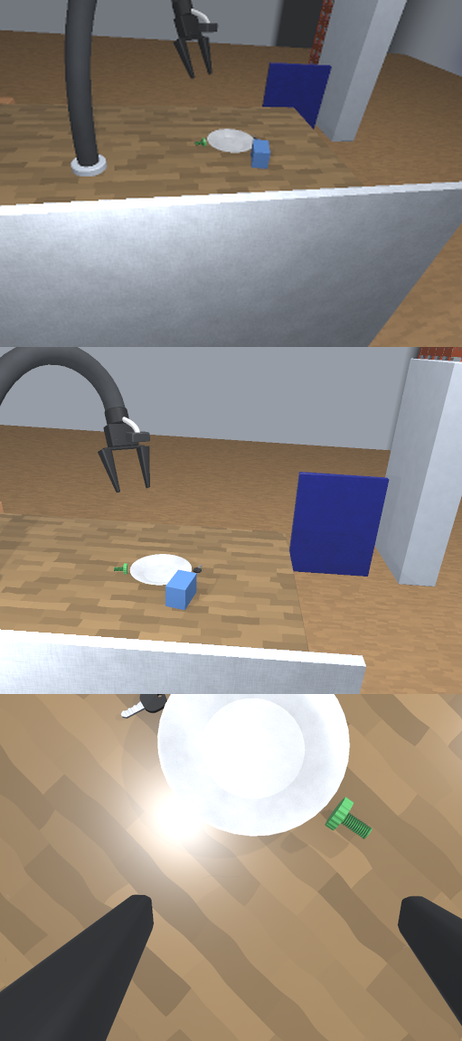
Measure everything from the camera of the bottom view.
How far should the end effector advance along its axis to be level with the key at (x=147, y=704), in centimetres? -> 24.8 cm ahead.
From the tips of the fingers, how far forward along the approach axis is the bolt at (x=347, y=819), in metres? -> It's 0.197 m.
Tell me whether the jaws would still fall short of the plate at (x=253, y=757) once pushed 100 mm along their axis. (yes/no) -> Yes.
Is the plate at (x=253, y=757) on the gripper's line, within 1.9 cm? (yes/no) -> No.
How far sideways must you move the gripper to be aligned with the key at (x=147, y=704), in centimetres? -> Around 9.8 cm to the left.
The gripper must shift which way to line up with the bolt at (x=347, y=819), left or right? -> Looks like right.
